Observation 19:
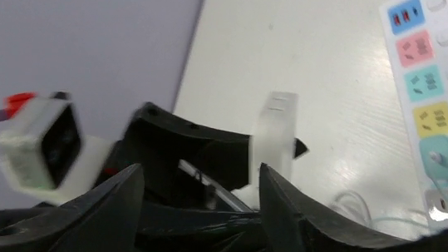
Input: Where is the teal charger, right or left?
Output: right
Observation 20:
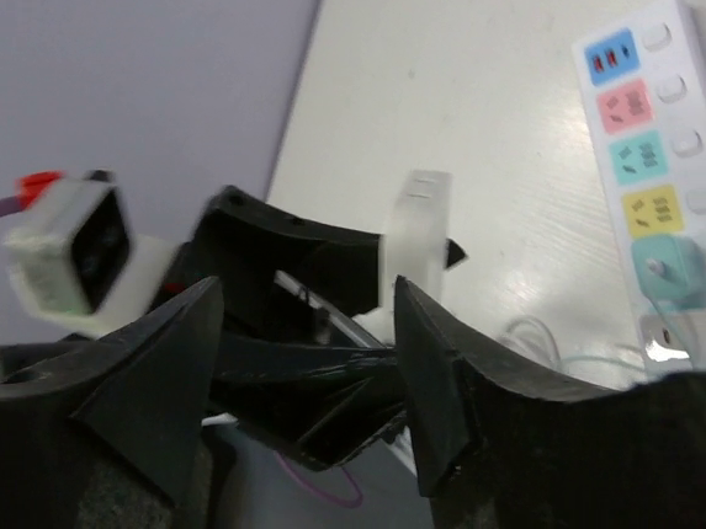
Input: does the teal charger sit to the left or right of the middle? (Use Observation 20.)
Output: right
